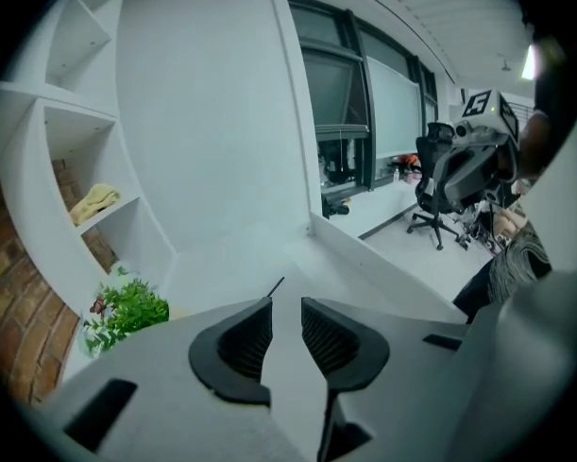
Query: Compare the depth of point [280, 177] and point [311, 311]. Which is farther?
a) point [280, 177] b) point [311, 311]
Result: a
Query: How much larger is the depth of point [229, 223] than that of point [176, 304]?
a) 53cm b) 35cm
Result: a
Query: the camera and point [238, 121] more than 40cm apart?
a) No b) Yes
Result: b
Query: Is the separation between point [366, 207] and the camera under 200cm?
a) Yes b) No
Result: a
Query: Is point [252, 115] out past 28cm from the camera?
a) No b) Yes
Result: b
